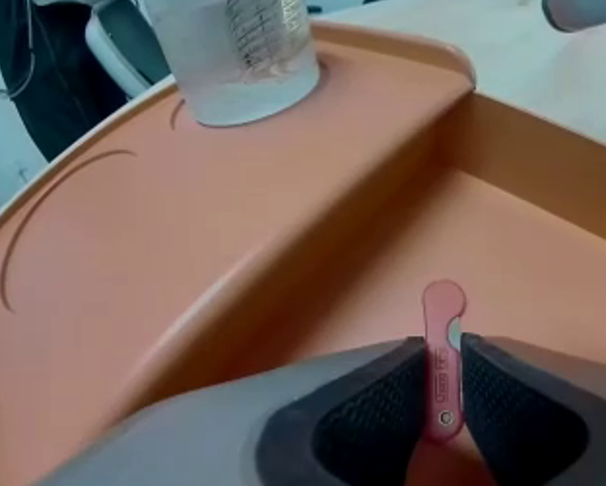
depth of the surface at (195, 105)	12.8 centimetres
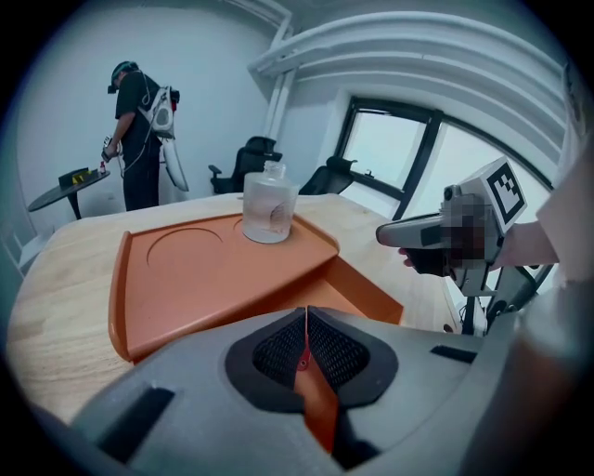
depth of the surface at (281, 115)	132.3 centimetres
